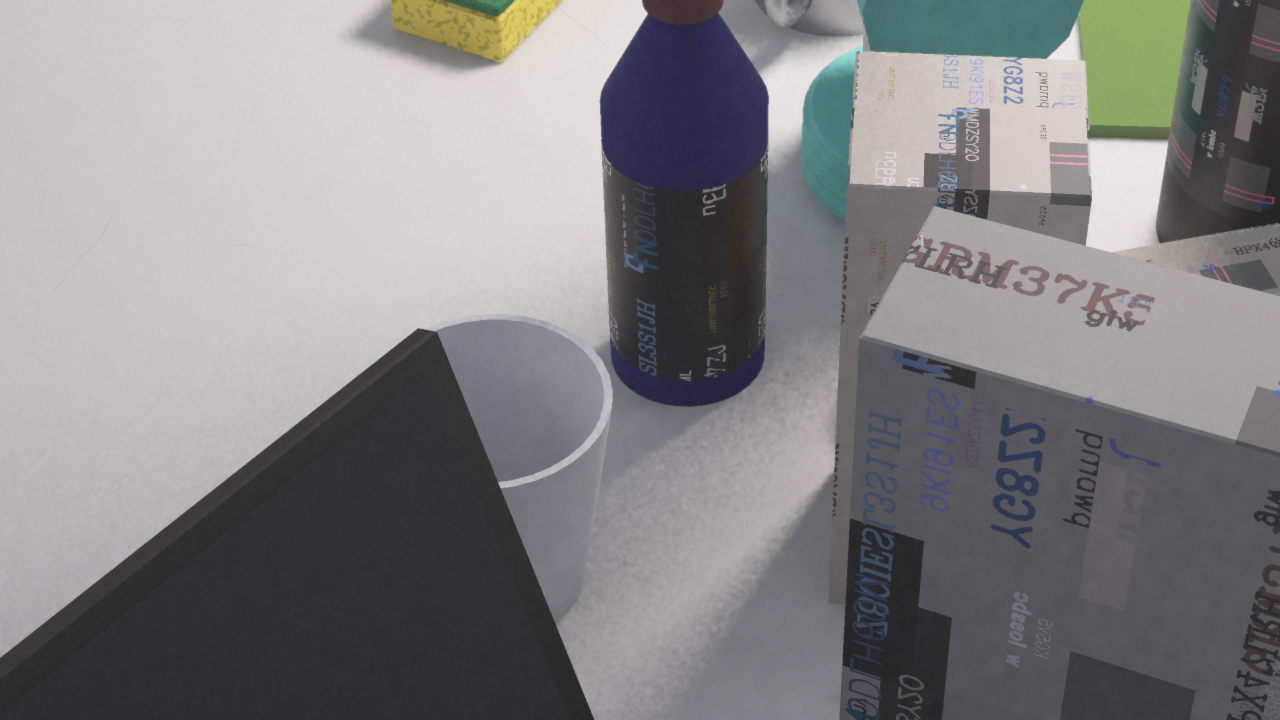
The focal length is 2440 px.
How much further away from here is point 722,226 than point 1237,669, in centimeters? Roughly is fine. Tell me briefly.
Roughly 32cm.
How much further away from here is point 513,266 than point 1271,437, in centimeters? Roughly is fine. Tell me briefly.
Roughly 49cm.
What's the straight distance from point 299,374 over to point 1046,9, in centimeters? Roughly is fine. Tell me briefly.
34cm or so.
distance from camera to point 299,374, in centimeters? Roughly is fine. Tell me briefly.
Roughly 101cm from the viewpoint.
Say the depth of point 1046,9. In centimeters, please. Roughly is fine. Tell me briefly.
Around 99cm.
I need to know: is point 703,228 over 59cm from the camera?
yes
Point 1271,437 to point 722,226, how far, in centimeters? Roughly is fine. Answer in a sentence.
That's roughly 39cm.
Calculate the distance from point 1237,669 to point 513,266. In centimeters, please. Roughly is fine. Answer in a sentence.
They're about 50cm apart.
